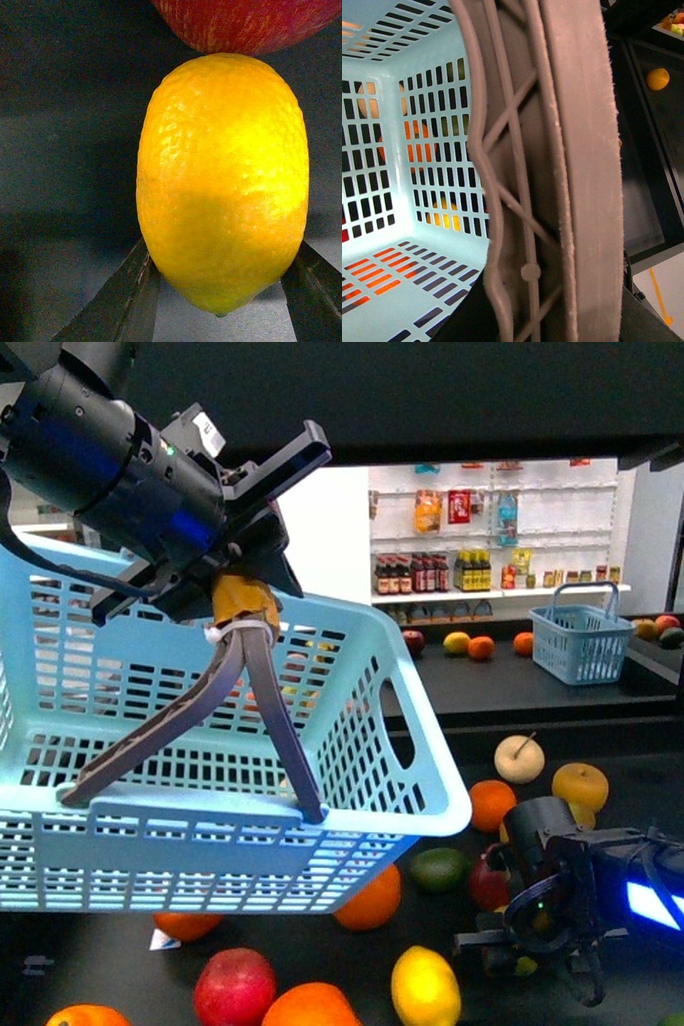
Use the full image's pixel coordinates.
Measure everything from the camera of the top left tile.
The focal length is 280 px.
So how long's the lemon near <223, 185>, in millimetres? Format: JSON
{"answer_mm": 72}
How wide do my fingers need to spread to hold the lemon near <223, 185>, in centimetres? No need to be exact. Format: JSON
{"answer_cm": 5}
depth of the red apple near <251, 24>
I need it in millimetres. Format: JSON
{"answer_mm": 67}
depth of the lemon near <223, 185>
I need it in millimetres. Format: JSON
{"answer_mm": 65}
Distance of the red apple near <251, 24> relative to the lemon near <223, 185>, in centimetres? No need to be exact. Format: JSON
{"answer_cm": 4}
